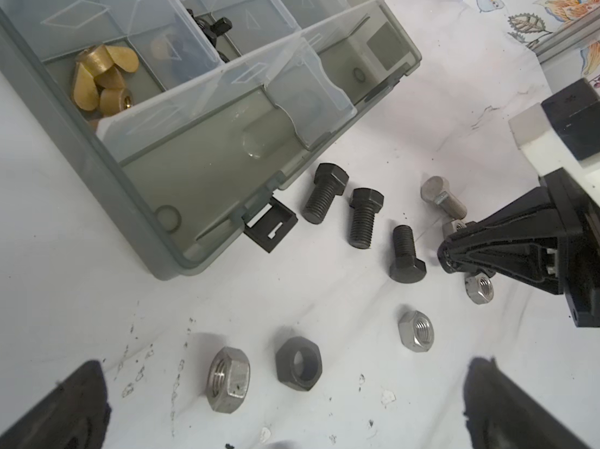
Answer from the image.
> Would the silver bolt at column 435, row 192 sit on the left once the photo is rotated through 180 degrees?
yes
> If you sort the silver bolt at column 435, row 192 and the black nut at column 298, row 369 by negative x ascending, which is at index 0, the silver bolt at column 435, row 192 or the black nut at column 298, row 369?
the silver bolt
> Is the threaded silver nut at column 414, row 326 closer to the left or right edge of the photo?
right
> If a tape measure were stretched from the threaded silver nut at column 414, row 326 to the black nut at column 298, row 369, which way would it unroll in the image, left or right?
left
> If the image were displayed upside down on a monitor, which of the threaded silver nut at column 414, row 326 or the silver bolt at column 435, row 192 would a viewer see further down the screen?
the silver bolt
